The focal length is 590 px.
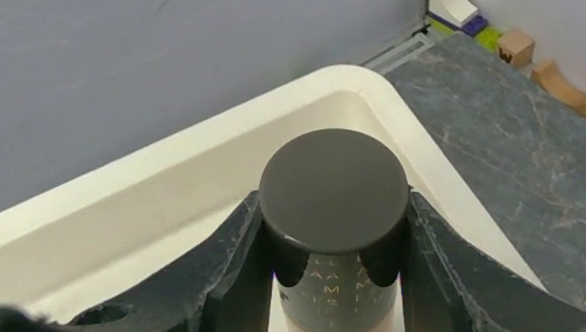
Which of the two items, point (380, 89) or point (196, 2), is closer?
point (380, 89)

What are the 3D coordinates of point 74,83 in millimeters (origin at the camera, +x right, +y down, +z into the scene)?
(-189, -72, 524)

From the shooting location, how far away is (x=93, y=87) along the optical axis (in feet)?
1.766

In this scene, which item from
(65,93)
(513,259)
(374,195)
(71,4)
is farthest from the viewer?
(65,93)

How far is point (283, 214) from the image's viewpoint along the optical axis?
0.377ft

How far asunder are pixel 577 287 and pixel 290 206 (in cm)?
42.8

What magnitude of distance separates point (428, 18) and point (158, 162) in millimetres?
536

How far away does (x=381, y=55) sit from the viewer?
693 millimetres

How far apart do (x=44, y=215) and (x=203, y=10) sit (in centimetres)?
35.4

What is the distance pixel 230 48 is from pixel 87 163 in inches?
7.08

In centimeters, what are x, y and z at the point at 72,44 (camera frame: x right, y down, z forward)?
(-18.1, -10.2, 49.9)

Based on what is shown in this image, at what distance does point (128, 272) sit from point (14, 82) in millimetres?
306

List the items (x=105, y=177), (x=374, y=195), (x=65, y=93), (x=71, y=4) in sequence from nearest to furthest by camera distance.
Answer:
(x=374, y=195) → (x=105, y=177) → (x=71, y=4) → (x=65, y=93)

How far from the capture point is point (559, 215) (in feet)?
1.654

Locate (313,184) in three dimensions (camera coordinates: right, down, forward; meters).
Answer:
(0.004, 0.004, 0.118)

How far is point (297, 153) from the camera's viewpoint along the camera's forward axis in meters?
0.124

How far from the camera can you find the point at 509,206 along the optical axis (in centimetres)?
51.6

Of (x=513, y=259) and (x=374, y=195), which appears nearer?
(x=374, y=195)

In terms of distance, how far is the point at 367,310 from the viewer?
0.444ft

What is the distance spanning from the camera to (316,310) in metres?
0.134

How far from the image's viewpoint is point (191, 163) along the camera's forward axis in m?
0.243

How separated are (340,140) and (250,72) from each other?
521 mm

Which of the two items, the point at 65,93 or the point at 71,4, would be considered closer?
the point at 71,4
